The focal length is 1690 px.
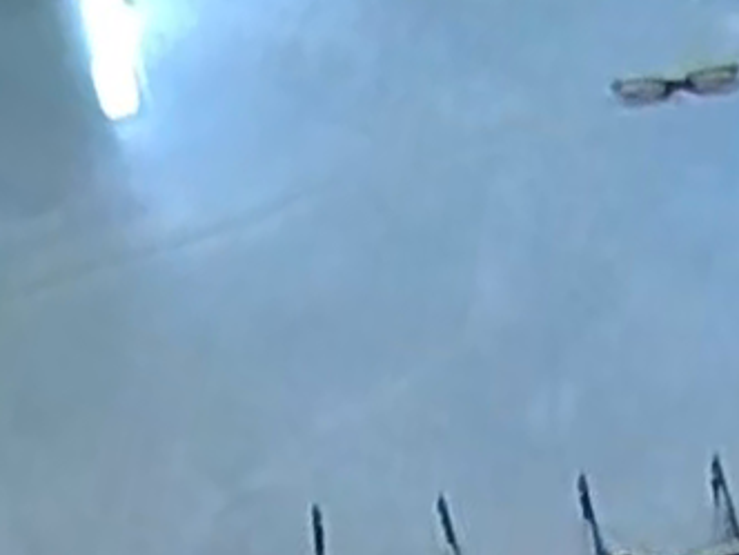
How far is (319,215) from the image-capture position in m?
1.43

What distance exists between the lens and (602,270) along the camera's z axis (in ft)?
4.59

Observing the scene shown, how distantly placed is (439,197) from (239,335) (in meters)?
0.20

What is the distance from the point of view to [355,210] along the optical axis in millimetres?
1414

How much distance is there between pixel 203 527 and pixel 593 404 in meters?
0.32

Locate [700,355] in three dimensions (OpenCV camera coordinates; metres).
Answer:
(0.255, 0.060, 1.289)

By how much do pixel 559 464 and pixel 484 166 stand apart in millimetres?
340

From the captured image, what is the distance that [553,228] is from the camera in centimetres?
141.4

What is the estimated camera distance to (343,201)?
1423 millimetres

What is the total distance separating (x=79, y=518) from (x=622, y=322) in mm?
466

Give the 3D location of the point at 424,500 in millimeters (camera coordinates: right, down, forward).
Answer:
(37, 152, 1155)

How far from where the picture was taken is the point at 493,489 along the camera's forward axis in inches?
45.08

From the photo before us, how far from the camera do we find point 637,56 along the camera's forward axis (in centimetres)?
222.8

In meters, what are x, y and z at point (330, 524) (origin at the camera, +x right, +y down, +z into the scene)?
(-0.026, 0.166, 1.143)

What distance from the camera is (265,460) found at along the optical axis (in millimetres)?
1172

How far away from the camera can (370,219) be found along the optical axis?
140.5 cm
